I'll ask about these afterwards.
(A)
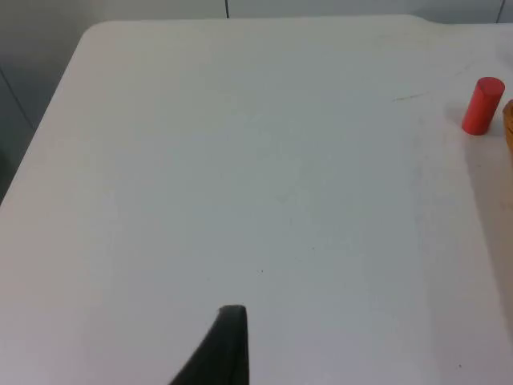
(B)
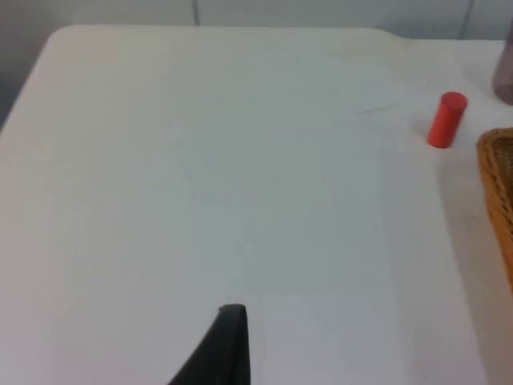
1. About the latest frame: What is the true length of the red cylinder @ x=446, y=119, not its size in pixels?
6.6 cm
